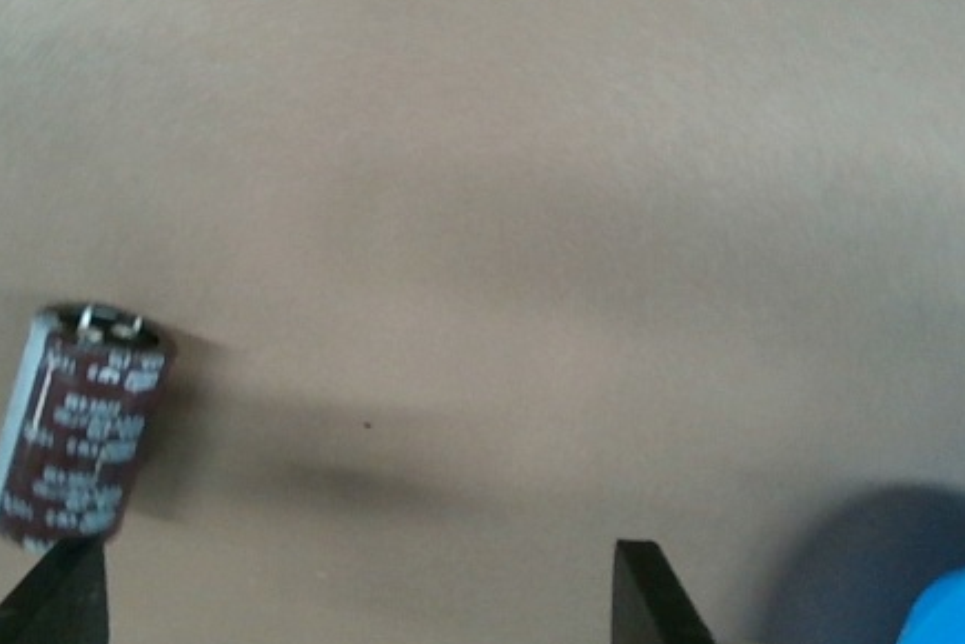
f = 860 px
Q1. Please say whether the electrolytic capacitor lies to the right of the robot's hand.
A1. No

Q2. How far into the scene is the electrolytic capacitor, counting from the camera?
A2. 0.171m

